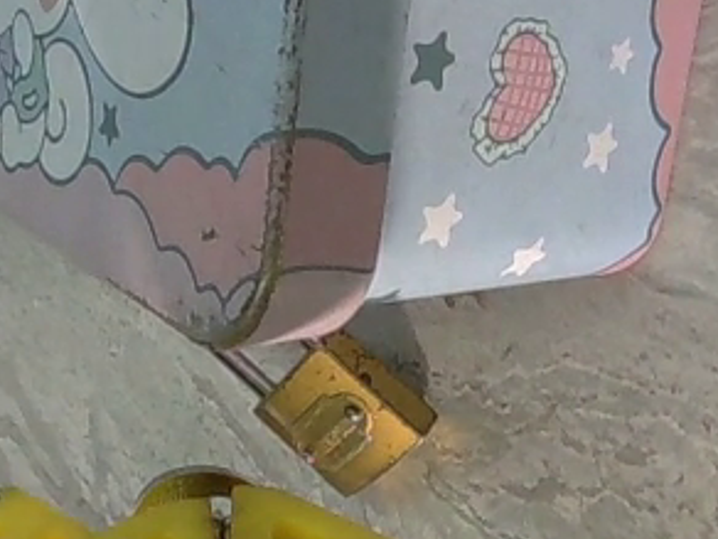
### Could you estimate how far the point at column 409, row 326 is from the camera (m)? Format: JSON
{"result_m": 0.193}

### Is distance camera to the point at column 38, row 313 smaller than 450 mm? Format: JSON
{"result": true}

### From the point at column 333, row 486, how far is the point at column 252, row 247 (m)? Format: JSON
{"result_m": 0.104}

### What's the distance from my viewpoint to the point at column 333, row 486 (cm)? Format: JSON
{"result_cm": 19.5}

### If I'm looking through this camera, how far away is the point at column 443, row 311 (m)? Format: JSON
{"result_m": 0.185}

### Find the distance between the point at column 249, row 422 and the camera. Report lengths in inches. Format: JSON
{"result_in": 9.4}

